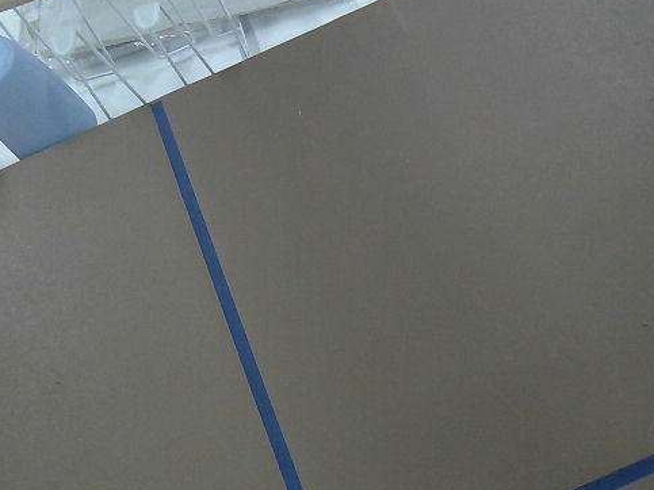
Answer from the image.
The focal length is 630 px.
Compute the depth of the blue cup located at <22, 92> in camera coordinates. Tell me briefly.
Close to 0.506 meters.

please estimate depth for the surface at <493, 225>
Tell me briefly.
About 0.453 meters from the camera.

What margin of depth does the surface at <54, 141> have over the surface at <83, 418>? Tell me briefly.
The gap is 0.086 meters.

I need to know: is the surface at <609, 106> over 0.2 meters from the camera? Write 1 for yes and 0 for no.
1

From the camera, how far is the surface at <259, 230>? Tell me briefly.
Its depth is about 0.483 meters.

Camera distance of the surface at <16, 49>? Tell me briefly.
Estimated at 0.499 meters.

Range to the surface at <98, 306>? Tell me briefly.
Estimated at 0.485 meters.

